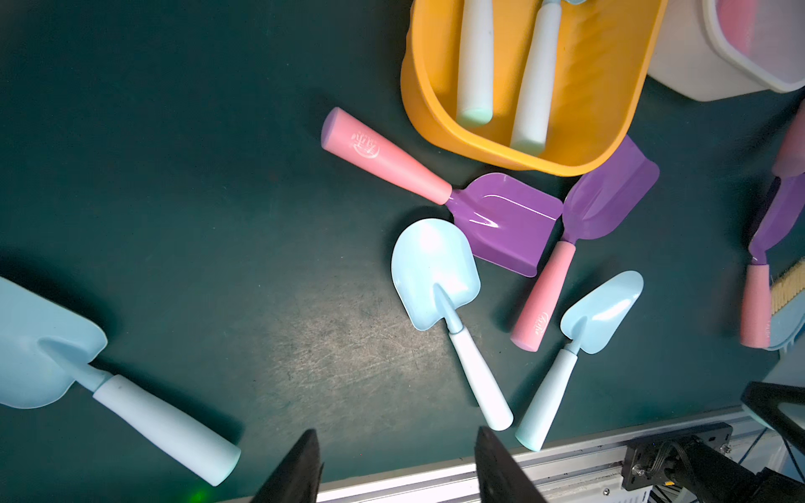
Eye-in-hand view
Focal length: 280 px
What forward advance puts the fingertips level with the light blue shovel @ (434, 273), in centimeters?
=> 14.6 centimeters.
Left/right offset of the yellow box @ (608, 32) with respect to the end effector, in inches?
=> Right: 6.2 inches.
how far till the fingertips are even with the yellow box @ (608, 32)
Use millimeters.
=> 199 millimeters.
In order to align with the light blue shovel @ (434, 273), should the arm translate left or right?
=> Right.
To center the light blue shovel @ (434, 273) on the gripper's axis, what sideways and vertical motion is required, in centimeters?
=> Right: 3.0 centimeters, then down: 2.6 centimeters.
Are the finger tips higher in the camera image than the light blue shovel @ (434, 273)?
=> No.
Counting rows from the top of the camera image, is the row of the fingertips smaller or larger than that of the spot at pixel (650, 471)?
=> Smaller.
